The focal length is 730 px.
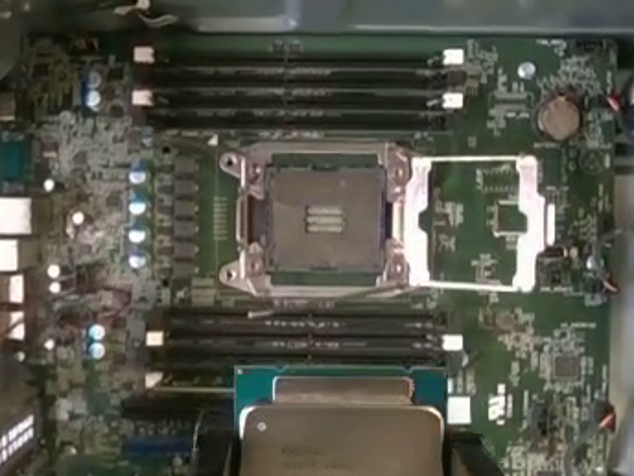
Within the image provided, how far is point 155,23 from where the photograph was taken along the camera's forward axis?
340 millimetres

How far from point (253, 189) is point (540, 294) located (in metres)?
0.15

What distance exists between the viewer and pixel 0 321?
34.4 cm

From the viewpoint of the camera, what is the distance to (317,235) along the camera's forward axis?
361 millimetres

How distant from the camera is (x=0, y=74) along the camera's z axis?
306mm

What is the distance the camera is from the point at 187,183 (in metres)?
0.36

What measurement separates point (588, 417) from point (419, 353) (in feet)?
0.31

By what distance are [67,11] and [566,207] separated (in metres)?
0.26

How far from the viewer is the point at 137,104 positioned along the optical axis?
342 millimetres

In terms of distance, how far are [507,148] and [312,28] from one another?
0.11 meters

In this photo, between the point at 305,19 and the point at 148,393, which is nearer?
the point at 305,19

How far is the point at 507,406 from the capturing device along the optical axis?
0.37m

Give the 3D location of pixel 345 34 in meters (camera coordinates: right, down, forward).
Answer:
(0.014, -0.101, 0.362)

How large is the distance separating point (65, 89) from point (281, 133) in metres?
0.11

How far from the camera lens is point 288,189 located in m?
0.36

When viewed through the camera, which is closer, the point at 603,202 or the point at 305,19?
the point at 305,19

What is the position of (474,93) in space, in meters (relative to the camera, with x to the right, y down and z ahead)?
(0.077, -0.071, 0.362)

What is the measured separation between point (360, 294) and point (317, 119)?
89 mm

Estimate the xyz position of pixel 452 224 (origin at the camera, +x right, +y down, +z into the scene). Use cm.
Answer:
(6.7, -0.7, 36.5)

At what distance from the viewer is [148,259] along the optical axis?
0.36 m
